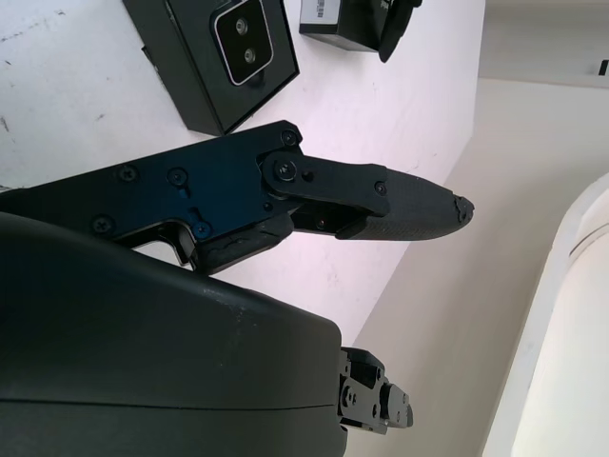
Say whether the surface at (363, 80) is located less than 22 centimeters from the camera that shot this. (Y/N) N
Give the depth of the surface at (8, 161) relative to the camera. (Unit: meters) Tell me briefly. The distance between the lens and the surface at (8, 161) is 0.179 meters.
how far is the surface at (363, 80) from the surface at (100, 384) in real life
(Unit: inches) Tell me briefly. Taking depth into account, the surface at (100, 384) and the surface at (363, 80) are 16.6 inches apart.
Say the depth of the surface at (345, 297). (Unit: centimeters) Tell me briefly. The surface at (345, 297) lies at roughly 56.7 centimeters from the camera.
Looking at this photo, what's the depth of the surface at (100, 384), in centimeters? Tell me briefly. Relative to the camera, the surface at (100, 384) sits at a depth of 5.3 centimeters.
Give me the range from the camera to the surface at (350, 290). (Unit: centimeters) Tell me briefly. The surface at (350, 290) lies at roughly 57.3 centimeters from the camera.
